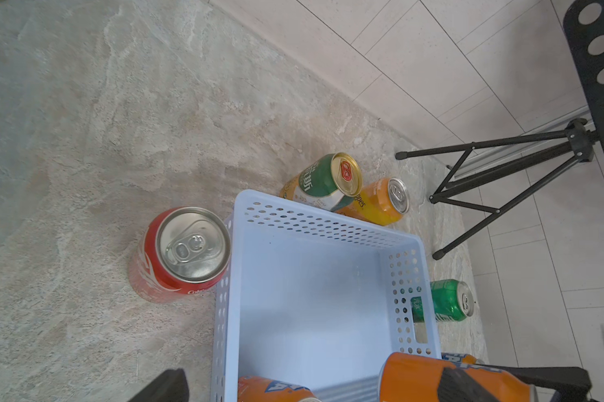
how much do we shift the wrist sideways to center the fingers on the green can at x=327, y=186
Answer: 15 mm to the right
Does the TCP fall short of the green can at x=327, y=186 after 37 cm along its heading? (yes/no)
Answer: No
